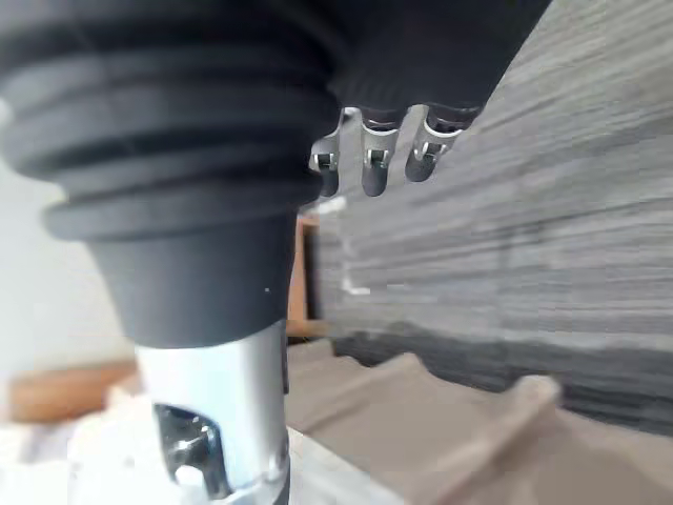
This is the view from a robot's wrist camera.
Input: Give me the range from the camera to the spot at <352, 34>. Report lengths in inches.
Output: 2.2
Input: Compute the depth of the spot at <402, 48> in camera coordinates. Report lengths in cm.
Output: 6.4
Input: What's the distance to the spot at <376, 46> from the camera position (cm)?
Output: 6.2
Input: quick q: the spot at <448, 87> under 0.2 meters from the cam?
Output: Yes
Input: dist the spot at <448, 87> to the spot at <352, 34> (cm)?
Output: 3.4
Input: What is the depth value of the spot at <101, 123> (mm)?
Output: 41
